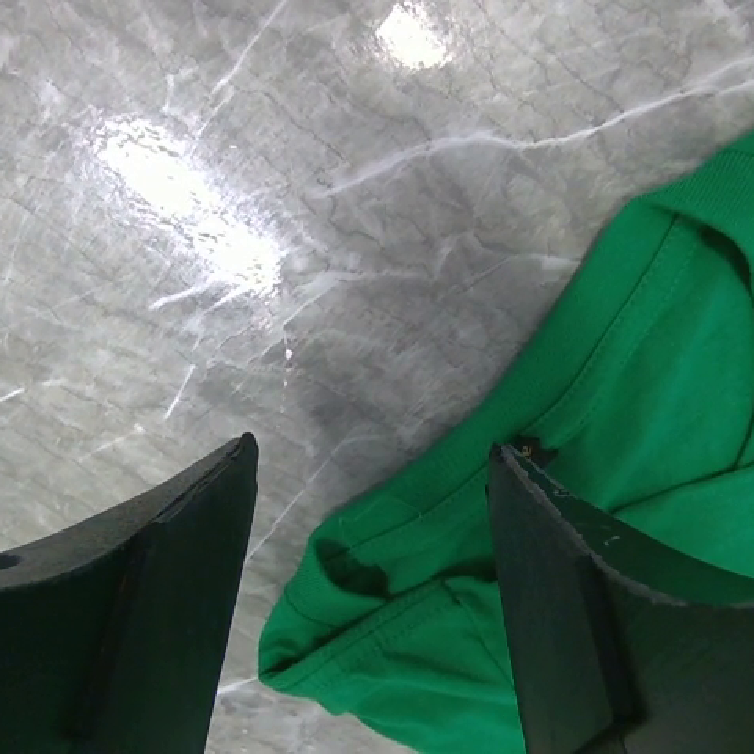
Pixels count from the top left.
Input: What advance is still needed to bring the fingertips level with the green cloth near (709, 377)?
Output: roughly 2.9 cm
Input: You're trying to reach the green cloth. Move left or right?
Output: right
